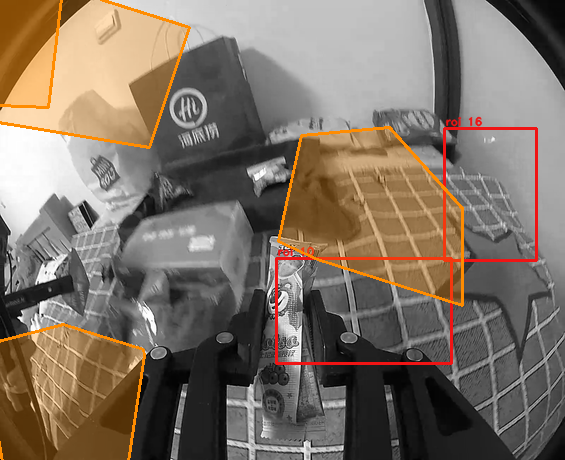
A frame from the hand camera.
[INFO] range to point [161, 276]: 16.4 cm.
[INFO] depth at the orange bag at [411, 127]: 36.7 cm.
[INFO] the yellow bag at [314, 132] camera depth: 39.3 cm.
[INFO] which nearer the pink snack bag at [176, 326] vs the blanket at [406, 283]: The pink snack bag.
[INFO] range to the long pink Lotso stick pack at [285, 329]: 9.5 cm.
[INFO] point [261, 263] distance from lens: 23.6 cm.
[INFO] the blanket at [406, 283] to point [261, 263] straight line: 15.1 cm.
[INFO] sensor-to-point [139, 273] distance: 19.7 cm.
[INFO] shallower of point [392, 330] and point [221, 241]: Point [392, 330].
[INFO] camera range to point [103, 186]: 40.2 cm.
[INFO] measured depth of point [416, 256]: 19.5 cm.
